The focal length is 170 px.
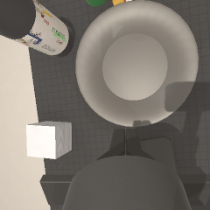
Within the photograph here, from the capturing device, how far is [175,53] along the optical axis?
20.5 cm

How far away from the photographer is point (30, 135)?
9.11 inches

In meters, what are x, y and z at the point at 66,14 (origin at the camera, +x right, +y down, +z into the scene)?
(-0.050, -0.124, 0.256)

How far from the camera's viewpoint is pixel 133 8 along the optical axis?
214 millimetres

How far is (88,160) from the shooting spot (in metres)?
0.25

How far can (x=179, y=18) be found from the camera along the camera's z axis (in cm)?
19.7

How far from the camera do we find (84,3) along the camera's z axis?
24.8 cm

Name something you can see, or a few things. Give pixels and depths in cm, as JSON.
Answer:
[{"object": "block", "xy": [48, 139], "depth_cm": 22.3}, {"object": "plate", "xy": [136, 63], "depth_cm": 22.4}, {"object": "bottle", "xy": [3, 7], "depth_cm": 15.7}]

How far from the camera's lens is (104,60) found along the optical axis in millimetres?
237

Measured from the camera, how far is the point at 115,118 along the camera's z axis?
0.22 metres
